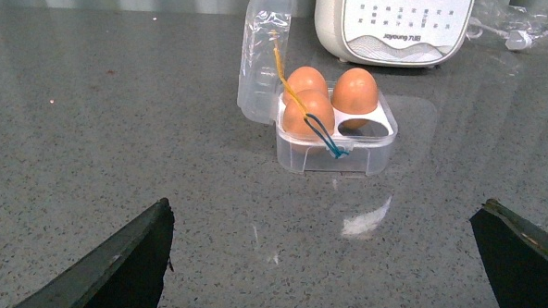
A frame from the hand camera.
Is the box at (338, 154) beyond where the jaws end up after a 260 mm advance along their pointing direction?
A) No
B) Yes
A) No

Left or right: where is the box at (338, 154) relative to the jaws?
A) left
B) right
B) right

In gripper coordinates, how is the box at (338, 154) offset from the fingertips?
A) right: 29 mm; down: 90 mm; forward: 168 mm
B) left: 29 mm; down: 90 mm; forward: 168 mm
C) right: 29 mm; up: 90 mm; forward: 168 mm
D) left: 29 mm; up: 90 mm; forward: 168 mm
A) right: 29 mm; down: 90 mm; forward: 168 mm

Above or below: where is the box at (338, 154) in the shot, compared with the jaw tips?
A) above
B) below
A) above

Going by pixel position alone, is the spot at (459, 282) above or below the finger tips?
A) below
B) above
A) below

